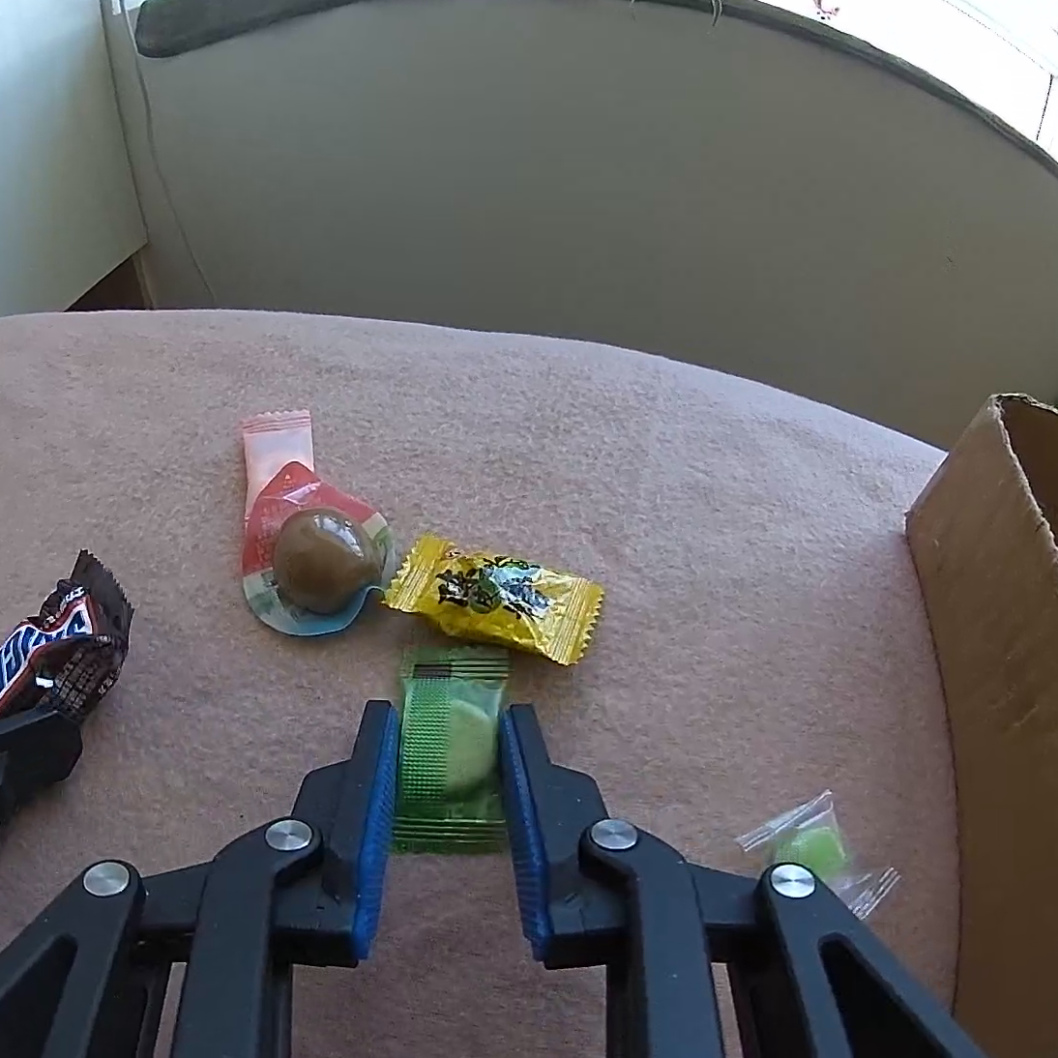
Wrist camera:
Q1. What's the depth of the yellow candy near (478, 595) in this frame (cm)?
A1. 13.6 cm or so.

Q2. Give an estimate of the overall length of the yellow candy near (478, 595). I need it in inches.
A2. Best guess, 1.8 in.

